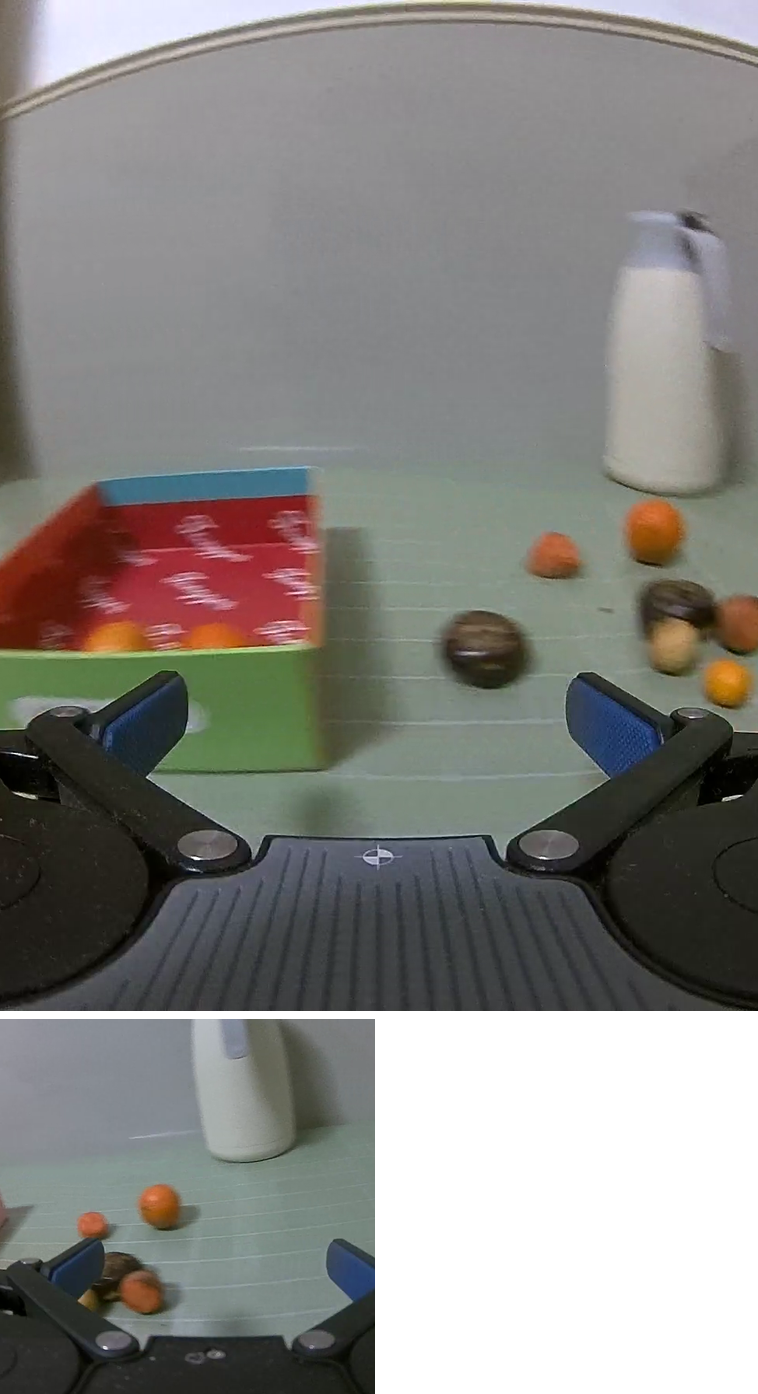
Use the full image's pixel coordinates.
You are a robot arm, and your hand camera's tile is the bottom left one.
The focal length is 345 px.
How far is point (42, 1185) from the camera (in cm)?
50.2
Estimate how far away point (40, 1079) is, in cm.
59.2
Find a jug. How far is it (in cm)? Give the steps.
Location: (248, 1086)
Endpoints: (192, 1063), (286, 1052)
Size in the image = √((286 - 192)² + (1063 - 1052)²) = 95 px
Actual size ≈ 12.6 cm
Distance = focal length × actual size / size in the image = 345 × 12.6 / 95 = 45.8 cm
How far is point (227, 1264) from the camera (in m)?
0.270
